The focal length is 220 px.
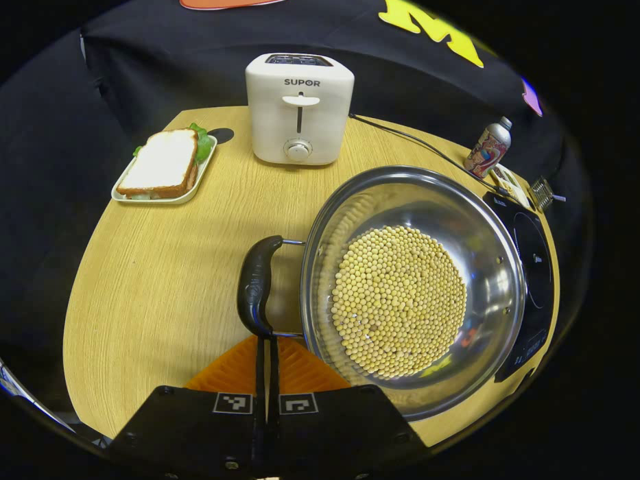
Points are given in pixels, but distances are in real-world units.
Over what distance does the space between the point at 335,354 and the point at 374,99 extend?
540mm

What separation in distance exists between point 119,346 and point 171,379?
71 mm

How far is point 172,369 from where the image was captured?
13.7 centimetres

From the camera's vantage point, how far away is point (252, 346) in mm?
115

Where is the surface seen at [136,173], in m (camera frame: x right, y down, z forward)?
(-0.225, -0.100, 0.193)

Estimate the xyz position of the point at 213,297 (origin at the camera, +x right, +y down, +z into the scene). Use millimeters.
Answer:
(-99, 63, 184)

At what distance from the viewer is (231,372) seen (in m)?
0.085

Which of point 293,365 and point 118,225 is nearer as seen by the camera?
point 293,365

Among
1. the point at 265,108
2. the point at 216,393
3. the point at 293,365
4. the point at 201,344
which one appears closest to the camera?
the point at 216,393

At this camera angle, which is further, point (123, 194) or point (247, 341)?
point (123, 194)

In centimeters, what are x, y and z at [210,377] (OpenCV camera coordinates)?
(-4.8, 7.6, 7.6)

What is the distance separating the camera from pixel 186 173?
213 millimetres

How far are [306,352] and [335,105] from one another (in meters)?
0.266

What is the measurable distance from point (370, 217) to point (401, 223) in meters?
0.048

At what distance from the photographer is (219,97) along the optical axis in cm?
35.6

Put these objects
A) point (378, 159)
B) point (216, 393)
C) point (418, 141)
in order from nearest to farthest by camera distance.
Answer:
1. point (216, 393)
2. point (378, 159)
3. point (418, 141)

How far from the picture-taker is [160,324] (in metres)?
0.155

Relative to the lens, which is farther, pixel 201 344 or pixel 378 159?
pixel 378 159

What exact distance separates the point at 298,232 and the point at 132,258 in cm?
19.4

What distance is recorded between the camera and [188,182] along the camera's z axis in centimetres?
22.1

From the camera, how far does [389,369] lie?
0.169 m

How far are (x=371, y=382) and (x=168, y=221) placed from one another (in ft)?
0.953

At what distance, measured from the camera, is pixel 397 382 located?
16.2 centimetres
